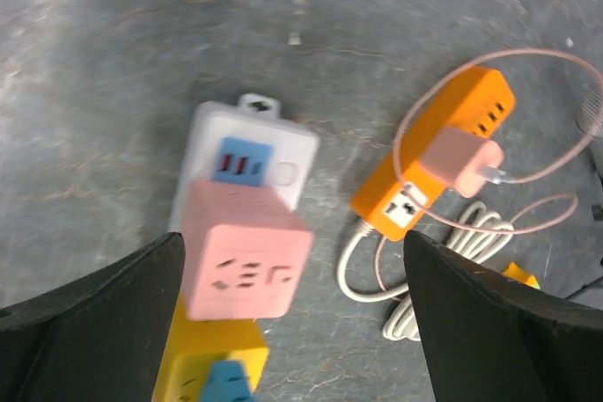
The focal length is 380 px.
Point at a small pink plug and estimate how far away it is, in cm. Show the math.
Pixel: (460, 151)
Edges: (444, 183), (477, 136)
Span in the image = √((477 − 444)² + (183 − 136)²) = 57 px
Physical span ≈ 4.1 cm
Distance from the camera = focal length × physical span / span in the image = 380 × 4.1 / 57 = 27.3 cm
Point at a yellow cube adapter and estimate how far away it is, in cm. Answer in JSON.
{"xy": [204, 342], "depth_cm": 22.3}
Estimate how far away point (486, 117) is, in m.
0.31
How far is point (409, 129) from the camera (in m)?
0.32
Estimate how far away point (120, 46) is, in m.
0.21
